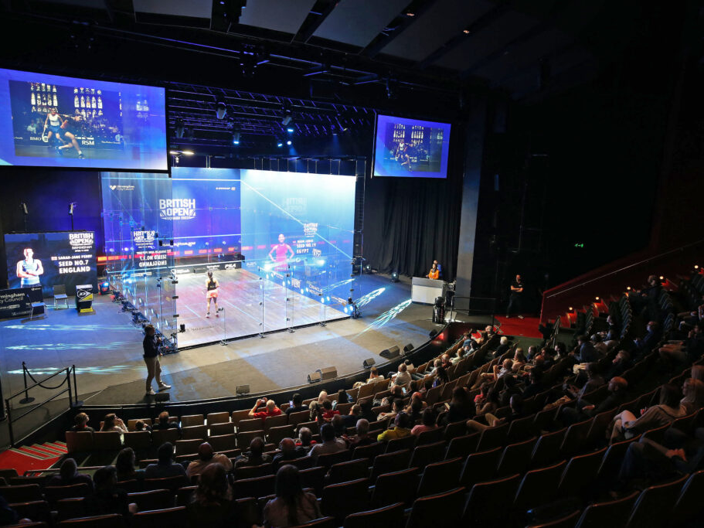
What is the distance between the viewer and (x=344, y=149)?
643 inches

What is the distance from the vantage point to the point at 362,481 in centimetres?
338

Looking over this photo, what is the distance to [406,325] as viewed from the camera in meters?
12.4

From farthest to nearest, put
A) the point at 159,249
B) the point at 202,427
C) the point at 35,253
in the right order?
1. the point at 35,253
2. the point at 159,249
3. the point at 202,427

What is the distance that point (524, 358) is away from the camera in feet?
26.0

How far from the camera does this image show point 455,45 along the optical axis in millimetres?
8926

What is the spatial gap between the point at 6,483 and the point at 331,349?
22.6ft

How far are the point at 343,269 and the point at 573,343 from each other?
684 cm

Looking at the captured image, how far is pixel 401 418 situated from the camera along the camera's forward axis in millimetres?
4564

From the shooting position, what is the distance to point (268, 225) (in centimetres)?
1450

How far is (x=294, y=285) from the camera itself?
44.5ft

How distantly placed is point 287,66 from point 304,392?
6367 millimetres

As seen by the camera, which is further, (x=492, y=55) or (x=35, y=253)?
(x=35, y=253)

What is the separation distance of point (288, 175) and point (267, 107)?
224cm

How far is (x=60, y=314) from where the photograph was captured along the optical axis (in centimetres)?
1276

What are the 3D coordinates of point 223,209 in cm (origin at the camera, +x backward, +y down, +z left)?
(-1875, -226, 535)

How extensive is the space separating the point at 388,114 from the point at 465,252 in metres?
4.90

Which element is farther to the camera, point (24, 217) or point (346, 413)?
point (24, 217)

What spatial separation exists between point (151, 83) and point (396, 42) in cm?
444

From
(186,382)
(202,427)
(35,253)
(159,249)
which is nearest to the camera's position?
(202,427)

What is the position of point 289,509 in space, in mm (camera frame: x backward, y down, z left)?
(-2855, 1566, 397)

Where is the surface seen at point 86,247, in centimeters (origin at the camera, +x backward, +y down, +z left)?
(-1430, -51, 840)
